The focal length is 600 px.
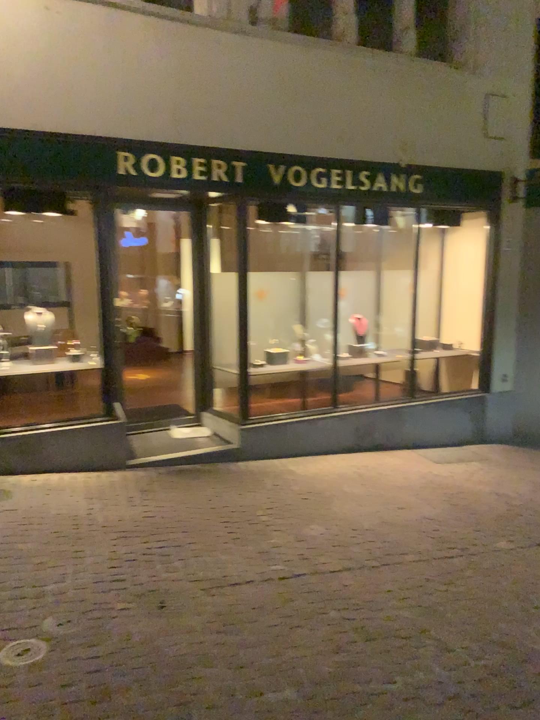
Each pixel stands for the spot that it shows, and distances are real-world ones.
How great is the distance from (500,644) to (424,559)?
3.17ft

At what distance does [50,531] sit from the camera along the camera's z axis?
3.93m

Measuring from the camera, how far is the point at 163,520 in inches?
169

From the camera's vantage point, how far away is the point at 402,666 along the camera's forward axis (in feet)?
9.03

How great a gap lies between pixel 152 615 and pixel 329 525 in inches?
69.0

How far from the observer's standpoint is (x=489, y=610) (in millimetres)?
3359

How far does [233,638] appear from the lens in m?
2.89

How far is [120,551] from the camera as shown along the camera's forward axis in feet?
12.3

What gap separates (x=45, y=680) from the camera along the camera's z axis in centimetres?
247

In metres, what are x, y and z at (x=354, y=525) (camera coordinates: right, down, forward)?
(0.64, 1.30, 4.48)

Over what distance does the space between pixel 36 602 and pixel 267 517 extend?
1872 mm

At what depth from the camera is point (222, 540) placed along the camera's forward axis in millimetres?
4066

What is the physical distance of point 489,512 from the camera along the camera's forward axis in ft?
16.2

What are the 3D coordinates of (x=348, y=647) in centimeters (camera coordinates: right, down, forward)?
(39, 142, 288)

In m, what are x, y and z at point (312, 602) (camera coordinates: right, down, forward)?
(0.24, 1.38, 3.31)
